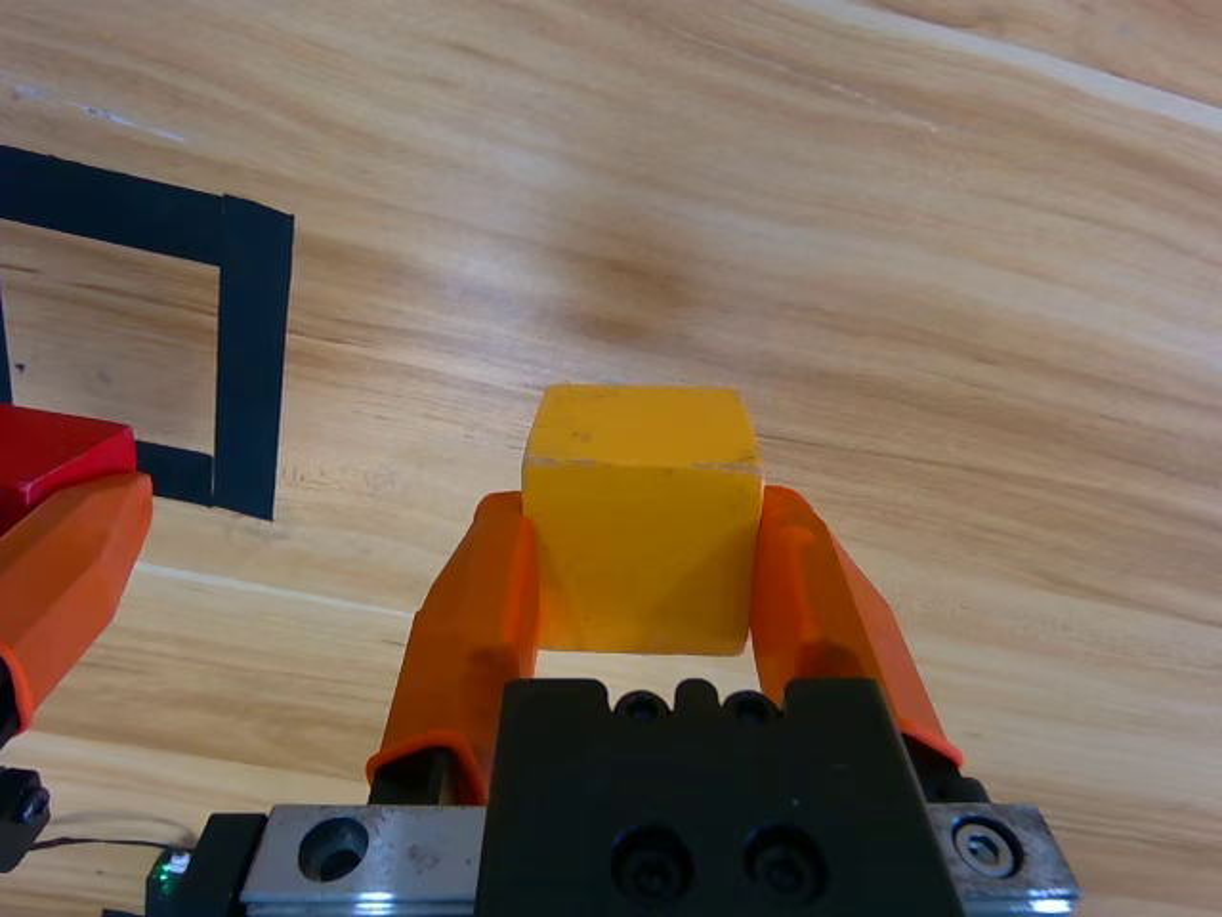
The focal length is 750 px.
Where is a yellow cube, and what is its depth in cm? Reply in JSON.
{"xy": [642, 486], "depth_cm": 12.6}
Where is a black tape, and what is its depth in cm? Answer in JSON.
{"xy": [243, 237], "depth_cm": 21.2}
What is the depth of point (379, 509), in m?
0.252
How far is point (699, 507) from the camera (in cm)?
12.8
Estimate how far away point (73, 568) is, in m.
0.151
